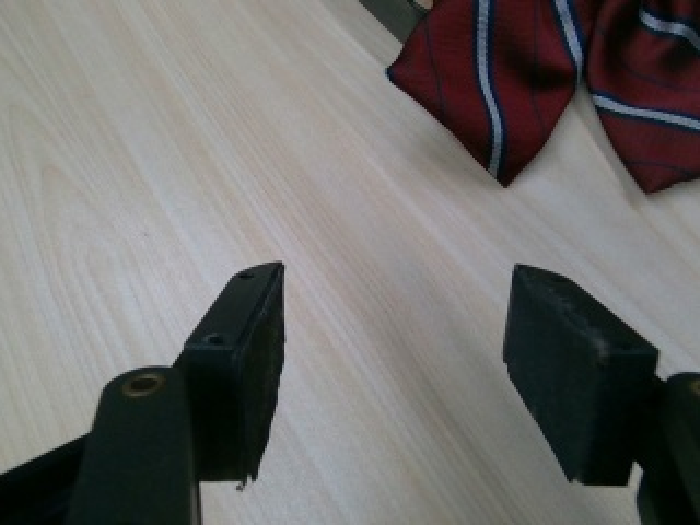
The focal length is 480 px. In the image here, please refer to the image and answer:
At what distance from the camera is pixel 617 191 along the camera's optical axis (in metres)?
0.171

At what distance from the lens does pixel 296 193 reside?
19.2 centimetres

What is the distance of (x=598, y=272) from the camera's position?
165 millimetres

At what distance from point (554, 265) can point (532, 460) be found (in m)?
0.066

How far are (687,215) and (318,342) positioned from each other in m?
0.138

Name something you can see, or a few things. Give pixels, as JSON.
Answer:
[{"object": "striped bow tie", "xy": [598, 75]}]

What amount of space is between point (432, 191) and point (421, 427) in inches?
3.40

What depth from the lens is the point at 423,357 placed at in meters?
0.167

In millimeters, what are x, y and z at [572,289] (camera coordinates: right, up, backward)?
(41, -5, -88)

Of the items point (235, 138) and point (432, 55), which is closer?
point (432, 55)

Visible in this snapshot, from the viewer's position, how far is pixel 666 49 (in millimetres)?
173

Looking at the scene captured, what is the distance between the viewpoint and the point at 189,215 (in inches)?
7.76

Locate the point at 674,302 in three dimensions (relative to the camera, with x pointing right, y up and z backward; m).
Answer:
(0.109, -0.014, -0.159)

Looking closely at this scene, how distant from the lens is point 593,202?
0.172 metres

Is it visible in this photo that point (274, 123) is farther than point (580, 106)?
Yes

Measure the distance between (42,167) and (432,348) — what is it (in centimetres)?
19.2

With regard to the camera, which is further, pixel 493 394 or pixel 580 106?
pixel 580 106

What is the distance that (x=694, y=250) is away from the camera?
6.38 inches
